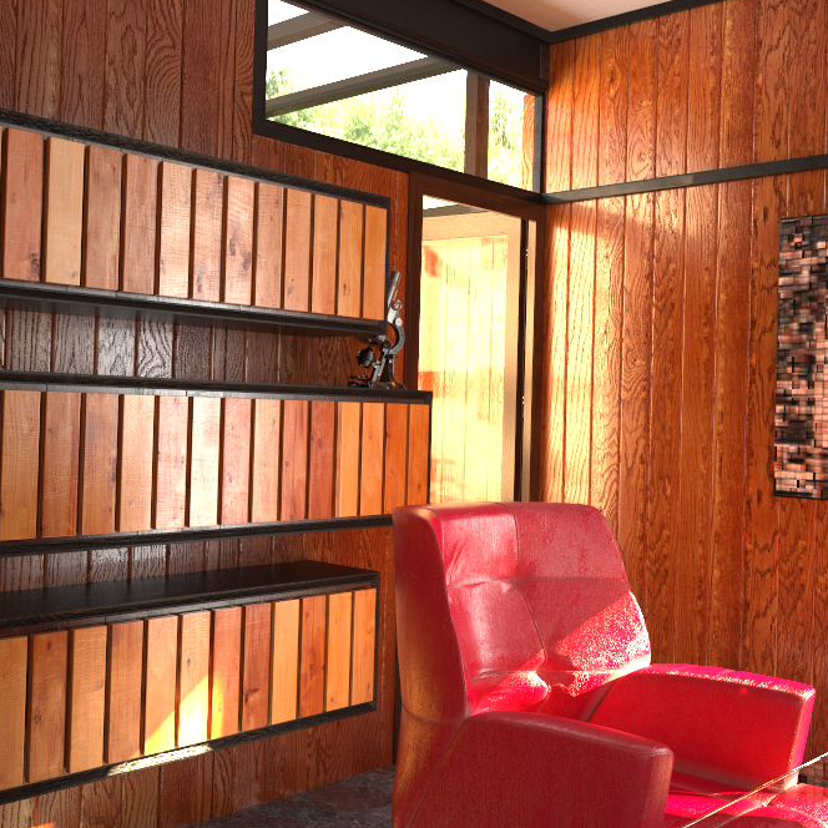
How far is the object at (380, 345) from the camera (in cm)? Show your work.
Endpoints: (393, 271), (387, 388)
Actual size: about 34.3 cm
Apparent size = sqrt((393 - 387)^2 + (388 - 271)^2) = 117 px
Focal length: about 1110 px
Depth = focal length * actual size / apparent size = 1110 * 34.3 / 117 = 325.4 cm
